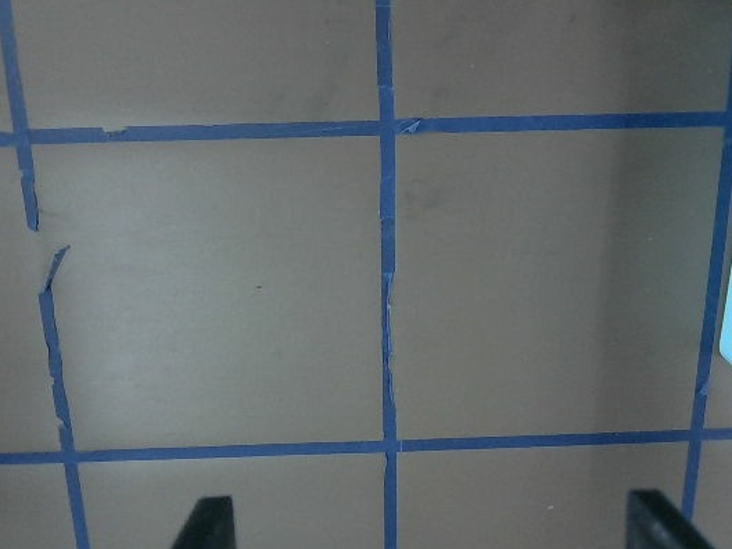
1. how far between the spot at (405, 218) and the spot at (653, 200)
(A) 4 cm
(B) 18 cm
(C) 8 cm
B
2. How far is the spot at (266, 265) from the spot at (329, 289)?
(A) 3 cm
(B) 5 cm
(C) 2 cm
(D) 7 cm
B
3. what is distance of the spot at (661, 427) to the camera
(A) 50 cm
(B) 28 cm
A
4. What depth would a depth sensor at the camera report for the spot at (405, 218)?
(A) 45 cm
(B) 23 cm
A
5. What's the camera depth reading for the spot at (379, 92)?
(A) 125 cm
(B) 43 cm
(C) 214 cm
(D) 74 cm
B
